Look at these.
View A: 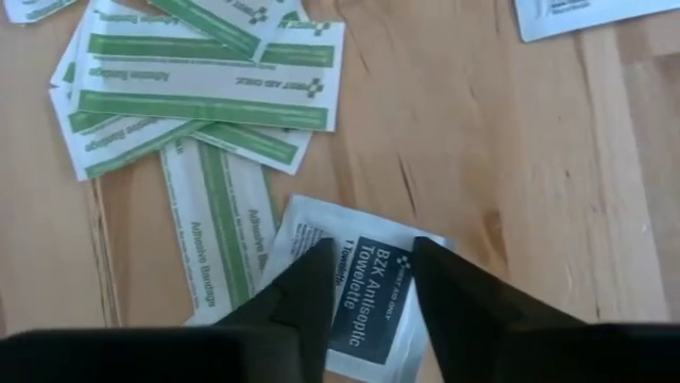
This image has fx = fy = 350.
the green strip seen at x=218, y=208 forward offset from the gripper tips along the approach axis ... 8 millimetres
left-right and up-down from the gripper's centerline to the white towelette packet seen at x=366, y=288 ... Left: 4 millimetres, down: 10 millimetres
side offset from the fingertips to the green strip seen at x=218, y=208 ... Left: 52 millimetres
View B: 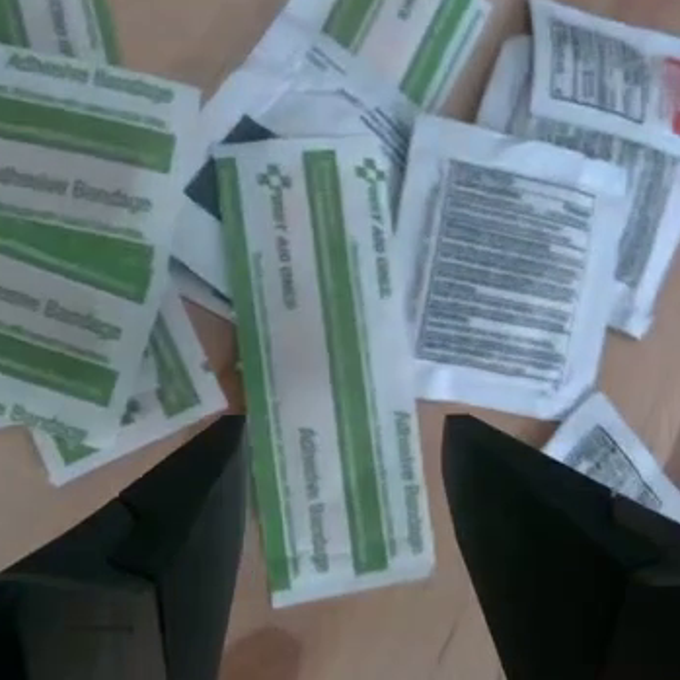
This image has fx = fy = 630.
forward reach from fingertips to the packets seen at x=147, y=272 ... 16 millimetres
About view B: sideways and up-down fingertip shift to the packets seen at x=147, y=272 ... Left: 37 millimetres, up: 25 millimetres
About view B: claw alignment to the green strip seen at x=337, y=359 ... Left: 2 millimetres, up: 6 millimetres
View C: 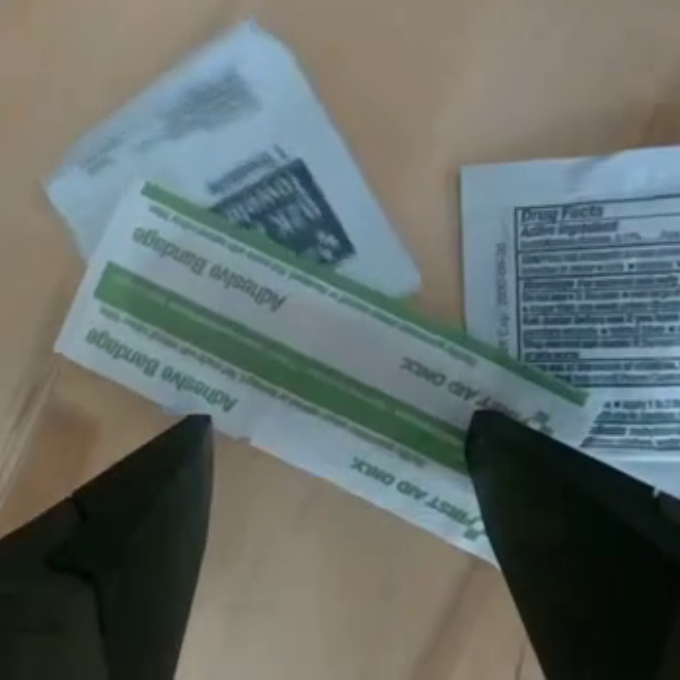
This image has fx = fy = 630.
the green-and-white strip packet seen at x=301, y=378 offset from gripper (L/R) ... Left: 9 millimetres
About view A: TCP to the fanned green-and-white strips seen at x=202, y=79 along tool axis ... 19 millimetres
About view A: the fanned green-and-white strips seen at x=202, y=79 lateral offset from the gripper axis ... Left: 56 millimetres
